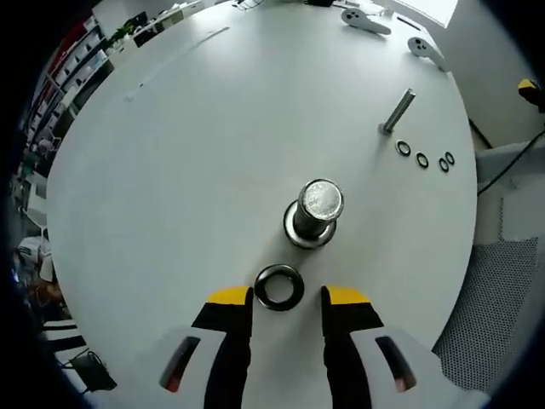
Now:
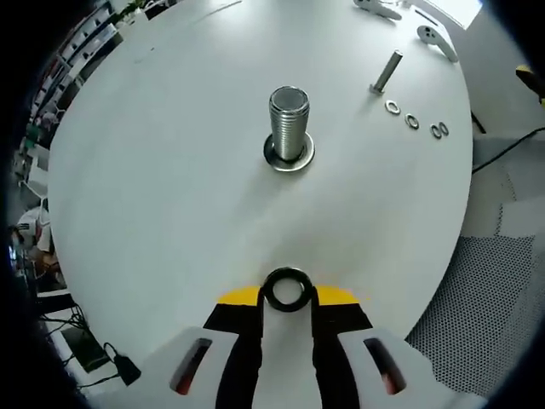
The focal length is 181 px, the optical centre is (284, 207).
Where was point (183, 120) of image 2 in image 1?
[188, 179]
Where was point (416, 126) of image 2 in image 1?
[426, 164]
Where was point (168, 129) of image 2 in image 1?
[172, 189]
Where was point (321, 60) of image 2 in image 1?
[326, 98]
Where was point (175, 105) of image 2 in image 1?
[176, 159]
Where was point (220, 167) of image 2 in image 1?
[238, 237]
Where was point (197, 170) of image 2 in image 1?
[214, 241]
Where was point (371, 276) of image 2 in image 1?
[391, 320]
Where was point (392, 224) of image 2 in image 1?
[409, 271]
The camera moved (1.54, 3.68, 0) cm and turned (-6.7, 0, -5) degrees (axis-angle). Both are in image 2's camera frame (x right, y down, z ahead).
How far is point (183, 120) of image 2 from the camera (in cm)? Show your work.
Match in image 1: (188, 179)
Lens distortion: too large to triangulate
Depth ≈ 14.6 cm
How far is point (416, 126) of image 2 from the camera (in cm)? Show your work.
Match in image 1: (426, 164)
Lens distortion: too large to triangulate
Depth ≈ 14.5 cm
